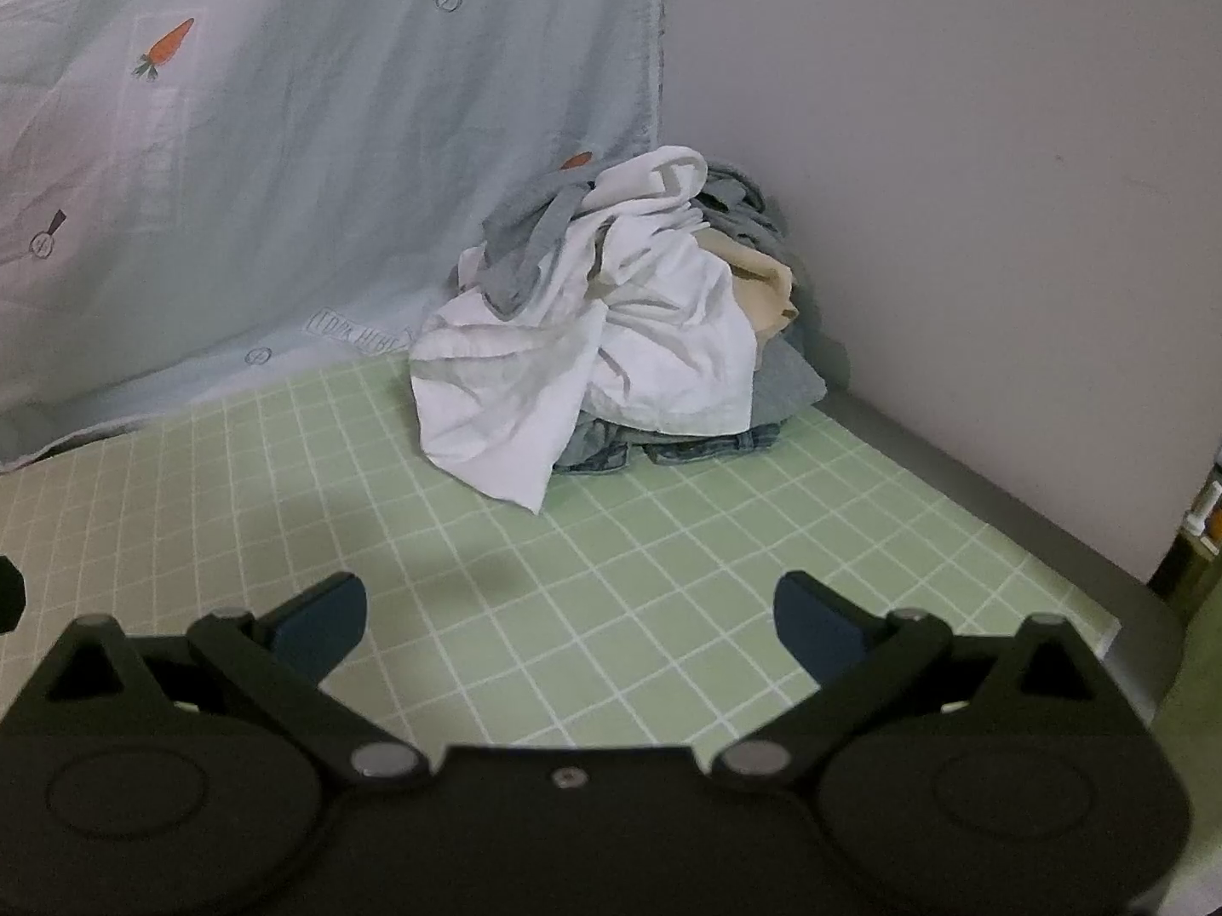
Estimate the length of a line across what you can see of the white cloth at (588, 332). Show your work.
True span: about 27.5 cm
Opposite edges: (415, 400), (731, 277)
Apparent span = sqrt((731 - 415)^2 + (400 - 277)^2) = 339 px
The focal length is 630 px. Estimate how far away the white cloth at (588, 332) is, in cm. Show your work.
Distance from the camera = focal length * true span / apparent span = 630 * 27.5 / 339 = 51.1 cm
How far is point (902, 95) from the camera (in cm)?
45.2
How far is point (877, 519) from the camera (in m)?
0.449
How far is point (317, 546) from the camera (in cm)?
43.9
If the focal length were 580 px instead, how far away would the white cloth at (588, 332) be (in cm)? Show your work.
Distance from the camera = focal length * true span / apparent span = 580 * 27.5 / 339 = 47.1 cm
